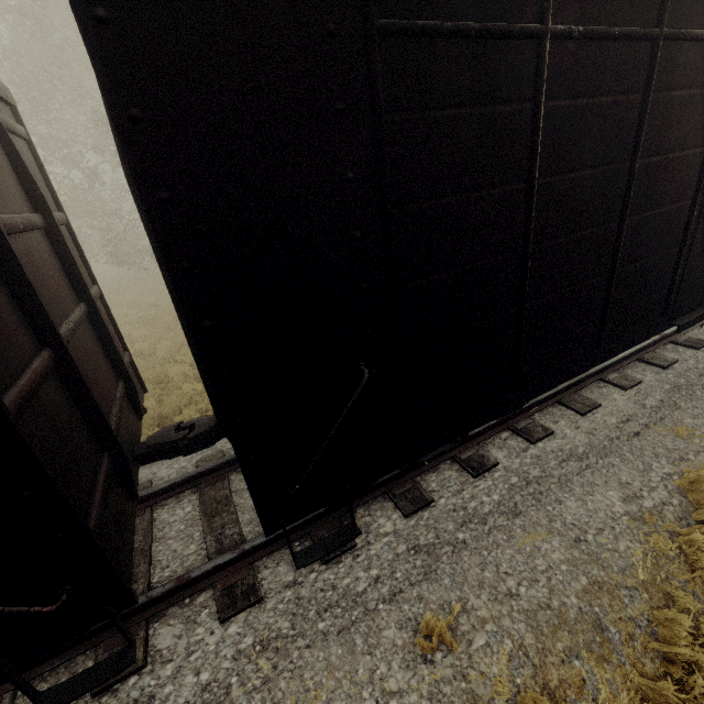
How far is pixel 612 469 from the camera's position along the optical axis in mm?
4410

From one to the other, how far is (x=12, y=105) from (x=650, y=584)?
7.86 metres

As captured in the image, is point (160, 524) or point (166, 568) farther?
point (160, 524)

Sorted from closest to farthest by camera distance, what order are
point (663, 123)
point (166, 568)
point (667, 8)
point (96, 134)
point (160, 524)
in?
point (667, 8), point (663, 123), point (166, 568), point (160, 524), point (96, 134)

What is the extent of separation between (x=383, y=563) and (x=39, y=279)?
4.01 metres

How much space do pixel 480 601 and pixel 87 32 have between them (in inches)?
183

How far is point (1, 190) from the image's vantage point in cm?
269

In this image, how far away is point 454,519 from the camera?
3943 millimetres

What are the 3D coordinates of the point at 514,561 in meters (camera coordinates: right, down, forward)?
(1.64, 2.12, 3.57)

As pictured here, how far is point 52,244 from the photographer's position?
338cm

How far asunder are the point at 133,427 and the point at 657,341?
845 centimetres

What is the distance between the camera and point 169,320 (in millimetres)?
13102

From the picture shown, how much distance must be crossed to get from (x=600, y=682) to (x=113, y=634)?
13.9 feet

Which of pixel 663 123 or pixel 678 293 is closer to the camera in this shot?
pixel 663 123

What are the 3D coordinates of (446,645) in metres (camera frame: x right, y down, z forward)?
(0.81, 2.52, 3.02)

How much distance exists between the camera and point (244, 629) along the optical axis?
321 centimetres

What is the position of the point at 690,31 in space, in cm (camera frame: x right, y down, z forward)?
(280, -266, 292)

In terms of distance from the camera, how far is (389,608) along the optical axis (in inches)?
131

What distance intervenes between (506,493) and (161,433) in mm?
4002

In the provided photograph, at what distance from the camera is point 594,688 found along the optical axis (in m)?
2.86

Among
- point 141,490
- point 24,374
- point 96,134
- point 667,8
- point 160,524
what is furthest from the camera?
point 96,134

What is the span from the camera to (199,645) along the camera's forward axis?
10.3 ft

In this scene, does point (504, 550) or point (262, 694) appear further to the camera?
point (504, 550)
